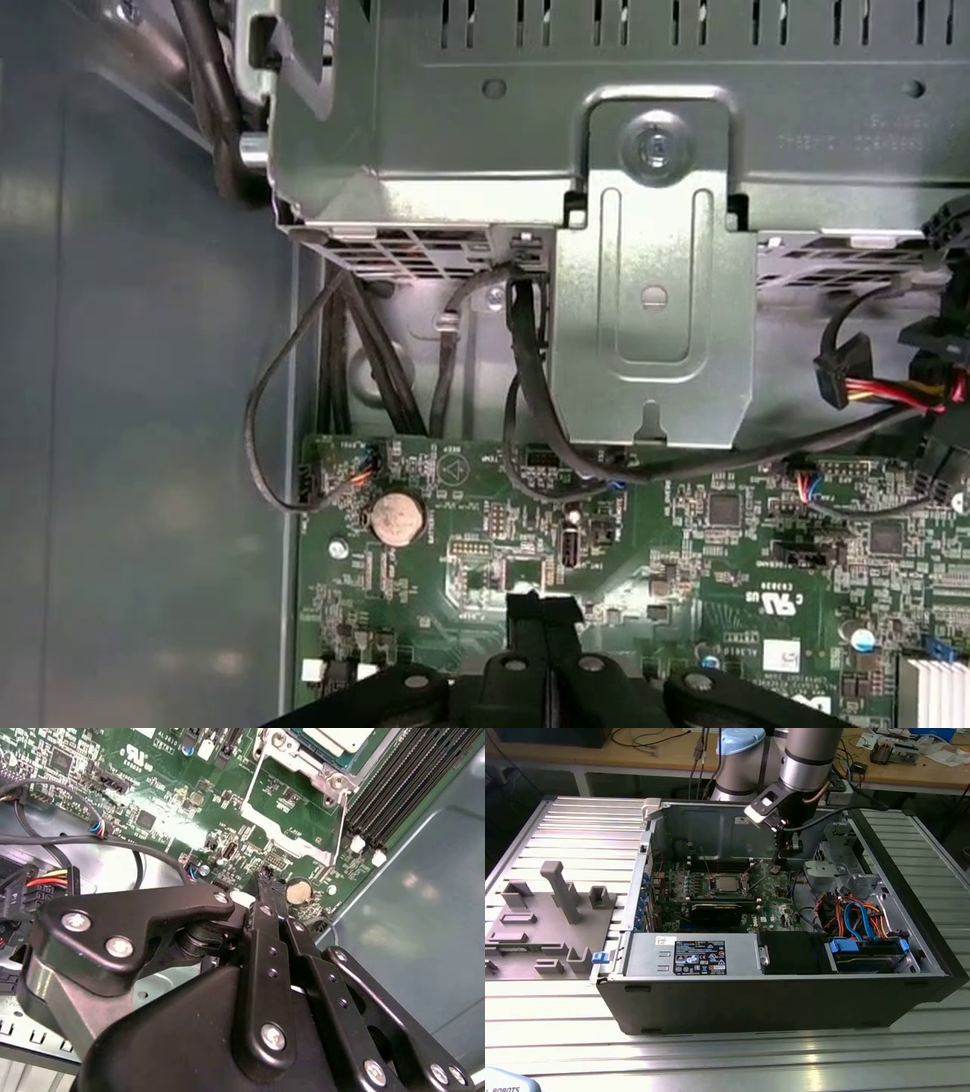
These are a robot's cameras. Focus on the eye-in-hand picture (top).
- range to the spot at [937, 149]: 14 cm.
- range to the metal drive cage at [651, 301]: 14 cm.
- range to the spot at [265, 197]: 18 cm.
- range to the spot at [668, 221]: 14 cm.
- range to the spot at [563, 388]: 15 cm.
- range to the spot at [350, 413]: 25 cm.
